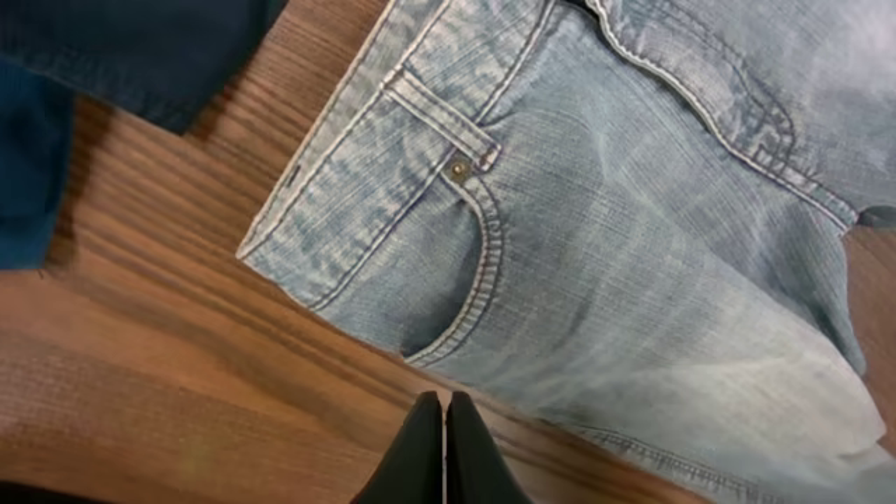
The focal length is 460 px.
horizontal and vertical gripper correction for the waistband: left by 0.3cm and up by 6.3cm
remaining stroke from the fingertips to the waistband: 11.6cm
